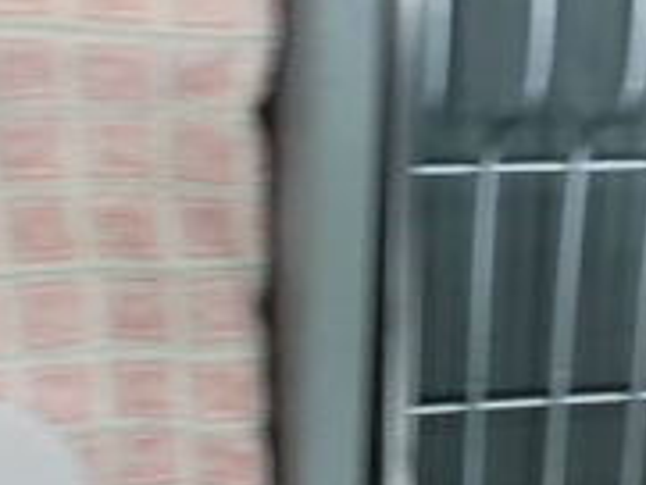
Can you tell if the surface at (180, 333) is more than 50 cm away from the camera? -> no
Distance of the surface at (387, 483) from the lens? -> about 29.4 cm
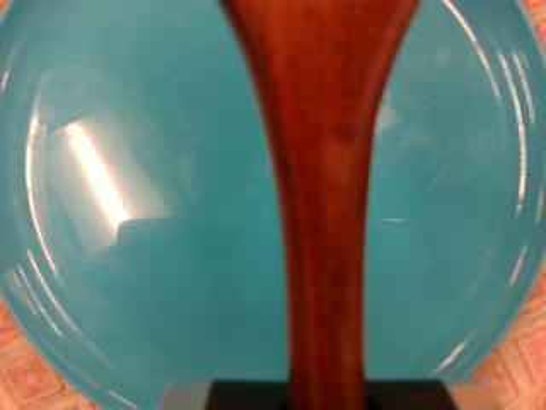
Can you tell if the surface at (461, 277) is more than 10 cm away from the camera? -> yes
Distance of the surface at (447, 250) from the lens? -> about 16.4 cm
